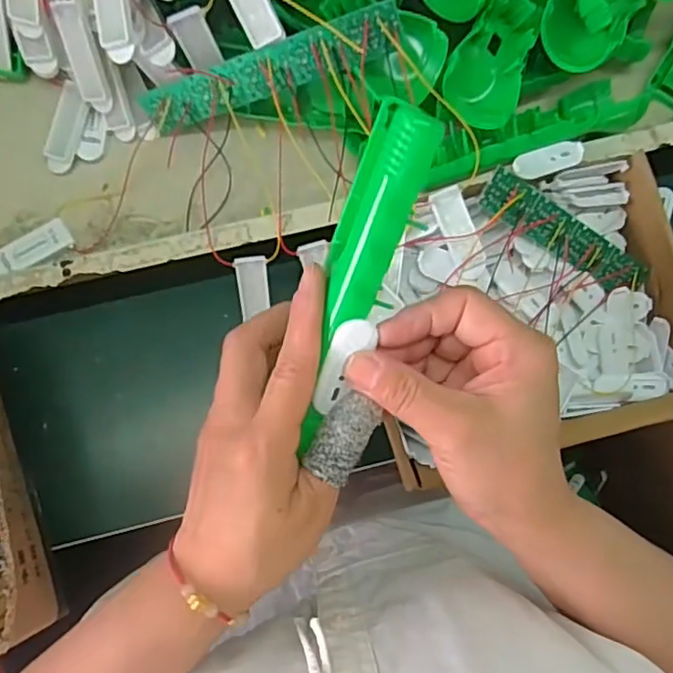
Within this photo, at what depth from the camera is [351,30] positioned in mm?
366

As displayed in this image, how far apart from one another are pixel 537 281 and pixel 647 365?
0.344 feet

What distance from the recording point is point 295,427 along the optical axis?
24.5 cm

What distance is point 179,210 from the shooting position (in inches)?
16.65

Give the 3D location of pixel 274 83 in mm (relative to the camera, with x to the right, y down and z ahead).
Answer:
(-35, -145, 393)

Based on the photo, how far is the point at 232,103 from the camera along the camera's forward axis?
411 millimetres

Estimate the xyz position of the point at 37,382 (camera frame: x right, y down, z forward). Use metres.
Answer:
(-0.206, 0.038, 0.424)

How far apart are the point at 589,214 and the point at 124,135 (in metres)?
0.318

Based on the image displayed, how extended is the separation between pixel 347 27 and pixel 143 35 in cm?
12.0

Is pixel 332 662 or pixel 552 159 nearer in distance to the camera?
pixel 332 662

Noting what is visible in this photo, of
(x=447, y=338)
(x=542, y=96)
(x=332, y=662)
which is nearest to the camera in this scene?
(x=332, y=662)

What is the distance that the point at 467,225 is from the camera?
0.390 metres

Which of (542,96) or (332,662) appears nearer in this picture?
(332,662)

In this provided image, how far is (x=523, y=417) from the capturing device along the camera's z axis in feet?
0.767

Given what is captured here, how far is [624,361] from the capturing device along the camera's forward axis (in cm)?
40.3

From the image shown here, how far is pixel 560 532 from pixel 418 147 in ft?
0.545

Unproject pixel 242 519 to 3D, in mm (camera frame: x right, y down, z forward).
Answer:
(-39, 78, 236)

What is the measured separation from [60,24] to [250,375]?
0.269 metres

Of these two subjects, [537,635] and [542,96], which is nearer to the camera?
[537,635]

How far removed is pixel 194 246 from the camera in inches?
15.72

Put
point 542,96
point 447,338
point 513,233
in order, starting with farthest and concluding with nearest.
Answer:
point 542,96 > point 513,233 > point 447,338

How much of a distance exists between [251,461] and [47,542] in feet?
0.788

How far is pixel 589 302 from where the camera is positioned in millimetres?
405
